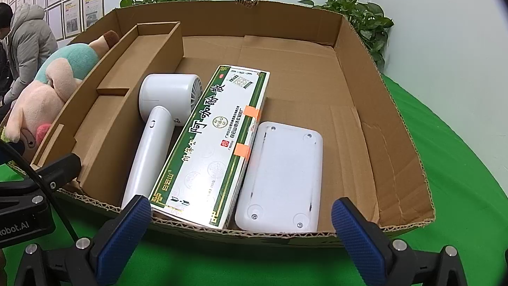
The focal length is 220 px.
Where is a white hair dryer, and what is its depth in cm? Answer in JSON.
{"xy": [158, 126], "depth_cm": 18.9}
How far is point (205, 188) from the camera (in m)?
0.149
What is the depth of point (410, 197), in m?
0.128
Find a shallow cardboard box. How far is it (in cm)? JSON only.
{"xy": [400, 137], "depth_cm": 15.7}
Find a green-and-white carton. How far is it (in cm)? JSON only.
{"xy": [218, 137], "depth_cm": 17.7}
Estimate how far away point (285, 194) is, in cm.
15.7
